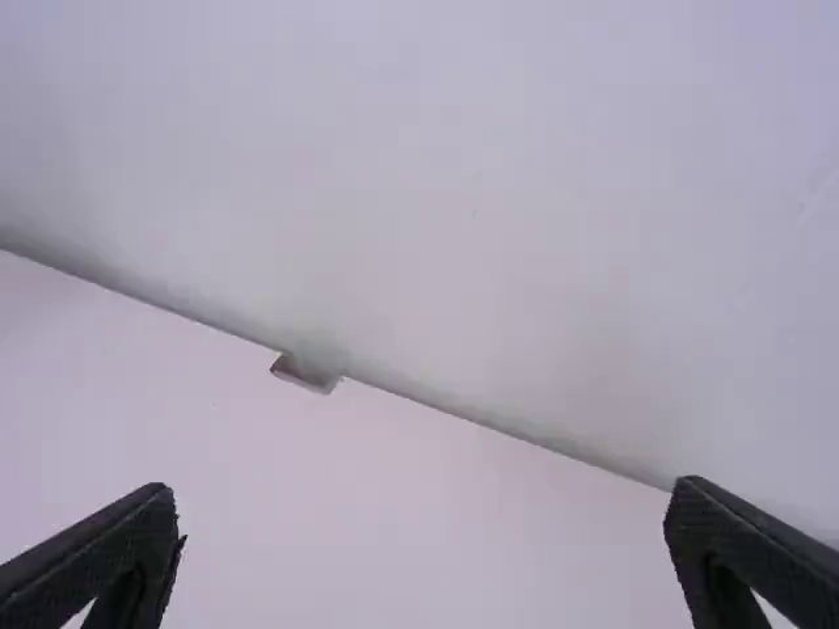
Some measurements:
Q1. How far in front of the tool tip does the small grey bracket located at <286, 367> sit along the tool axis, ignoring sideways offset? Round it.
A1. 37 cm

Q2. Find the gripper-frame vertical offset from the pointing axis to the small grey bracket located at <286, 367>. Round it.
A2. down by 19 cm

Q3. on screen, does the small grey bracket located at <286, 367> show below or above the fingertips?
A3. above

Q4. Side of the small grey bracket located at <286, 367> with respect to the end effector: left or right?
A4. left

